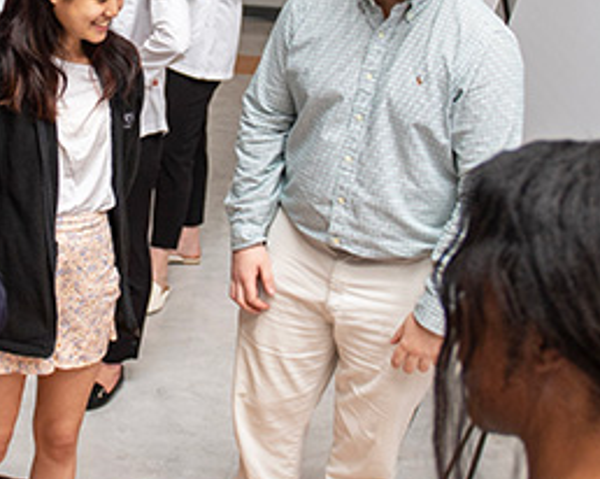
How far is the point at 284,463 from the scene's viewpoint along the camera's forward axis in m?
2.88

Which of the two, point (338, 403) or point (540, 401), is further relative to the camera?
point (338, 403)

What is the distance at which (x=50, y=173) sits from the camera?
242 centimetres

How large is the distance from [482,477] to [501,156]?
2700 mm

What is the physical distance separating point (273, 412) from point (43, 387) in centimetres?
52

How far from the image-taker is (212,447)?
3.56 m

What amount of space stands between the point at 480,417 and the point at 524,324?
0.34 feet

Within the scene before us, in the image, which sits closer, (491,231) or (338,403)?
(491,231)

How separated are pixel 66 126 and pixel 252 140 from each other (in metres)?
0.42

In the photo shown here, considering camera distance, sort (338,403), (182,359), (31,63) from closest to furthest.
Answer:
(31,63), (338,403), (182,359)

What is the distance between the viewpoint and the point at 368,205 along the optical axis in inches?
99.8

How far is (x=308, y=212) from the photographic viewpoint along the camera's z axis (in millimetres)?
2622

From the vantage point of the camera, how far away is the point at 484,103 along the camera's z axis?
2.43 m

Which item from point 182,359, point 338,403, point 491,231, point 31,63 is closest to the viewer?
point 491,231

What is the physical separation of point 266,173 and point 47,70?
54 cm

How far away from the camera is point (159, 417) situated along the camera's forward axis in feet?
12.0

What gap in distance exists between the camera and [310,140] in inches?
102

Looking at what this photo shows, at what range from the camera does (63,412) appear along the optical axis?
2640 millimetres

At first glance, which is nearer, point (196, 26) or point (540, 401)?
point (540, 401)

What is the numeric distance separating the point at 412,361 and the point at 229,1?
219 cm

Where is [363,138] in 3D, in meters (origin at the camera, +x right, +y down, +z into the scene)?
(0.13, -0.20, 2.52)

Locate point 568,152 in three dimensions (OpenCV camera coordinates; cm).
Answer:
(21, -7, 99)

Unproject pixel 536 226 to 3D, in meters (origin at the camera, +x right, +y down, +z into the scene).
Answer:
(0.18, -0.01, 0.95)
